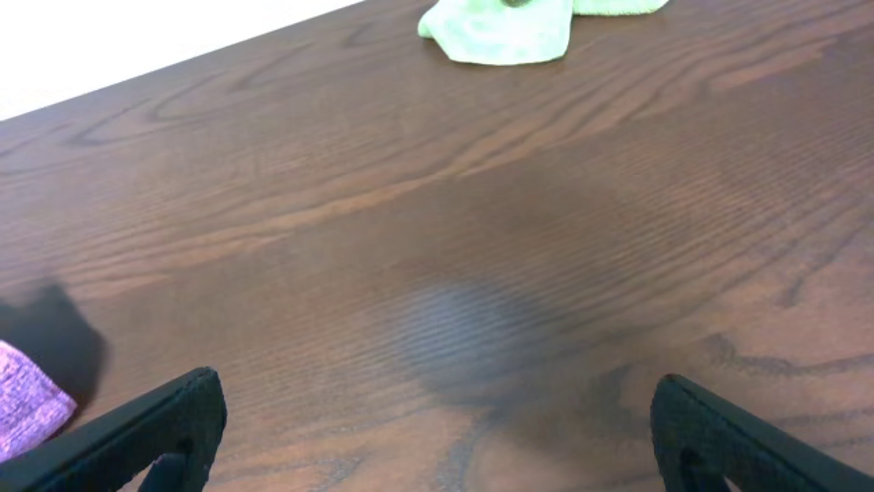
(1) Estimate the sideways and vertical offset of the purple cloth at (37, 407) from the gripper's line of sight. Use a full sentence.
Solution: Relative to where the gripper currently aims, the purple cloth at (37, 407) lies 26.7 centimetres to the left and 15.2 centimetres down.
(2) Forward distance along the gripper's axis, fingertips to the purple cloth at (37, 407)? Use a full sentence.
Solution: The axial distance from the jaws to the purple cloth at (37, 407) is 15.0 centimetres.
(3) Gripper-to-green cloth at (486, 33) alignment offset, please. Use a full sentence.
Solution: To line the gripper up with the green cloth at (486, 33), it should move 5.1 centimetres to the right and 8.0 centimetres up.
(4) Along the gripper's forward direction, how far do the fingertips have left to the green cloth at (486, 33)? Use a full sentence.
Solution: Along the gripper's pointing direction, the green cloth at (486, 33) lies ahead of the fingertips by 41.9 centimetres.
